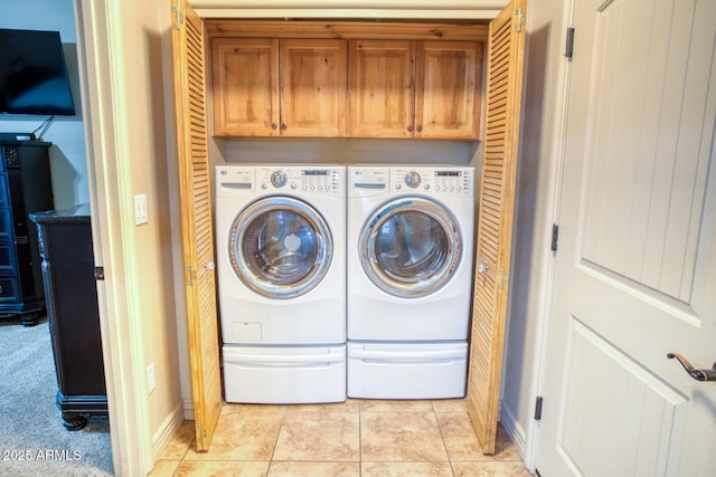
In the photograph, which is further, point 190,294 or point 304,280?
point 304,280

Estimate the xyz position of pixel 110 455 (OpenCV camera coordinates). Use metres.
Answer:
(-1.09, 0.96, 1.80)

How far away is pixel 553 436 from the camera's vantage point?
1.58m

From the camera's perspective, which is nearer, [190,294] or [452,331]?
[190,294]

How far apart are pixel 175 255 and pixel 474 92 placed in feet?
5.98

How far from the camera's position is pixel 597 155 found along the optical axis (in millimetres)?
1305

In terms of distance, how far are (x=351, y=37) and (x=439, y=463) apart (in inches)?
85.1

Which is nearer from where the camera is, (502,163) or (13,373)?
(502,163)

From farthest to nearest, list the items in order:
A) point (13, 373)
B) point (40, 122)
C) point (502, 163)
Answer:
point (40, 122)
point (13, 373)
point (502, 163)

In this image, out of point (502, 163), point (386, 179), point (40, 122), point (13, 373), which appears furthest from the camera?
point (40, 122)

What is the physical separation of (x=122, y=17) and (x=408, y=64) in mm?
1401

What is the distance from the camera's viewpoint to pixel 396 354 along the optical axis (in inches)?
85.8

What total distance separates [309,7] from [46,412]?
2.38 meters

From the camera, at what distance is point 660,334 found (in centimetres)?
103

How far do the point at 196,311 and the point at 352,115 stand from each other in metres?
1.35

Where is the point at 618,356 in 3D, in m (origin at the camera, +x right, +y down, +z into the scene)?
(0.77, 0.35, 1.21)

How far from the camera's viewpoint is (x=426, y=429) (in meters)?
2.02

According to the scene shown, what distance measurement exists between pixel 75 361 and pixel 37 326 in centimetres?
168

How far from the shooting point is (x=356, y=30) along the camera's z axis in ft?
7.03

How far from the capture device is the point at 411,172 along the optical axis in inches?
79.7

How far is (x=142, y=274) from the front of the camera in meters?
1.66

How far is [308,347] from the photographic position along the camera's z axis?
216cm

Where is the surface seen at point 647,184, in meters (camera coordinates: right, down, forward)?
(0.77, -0.14, 1.08)
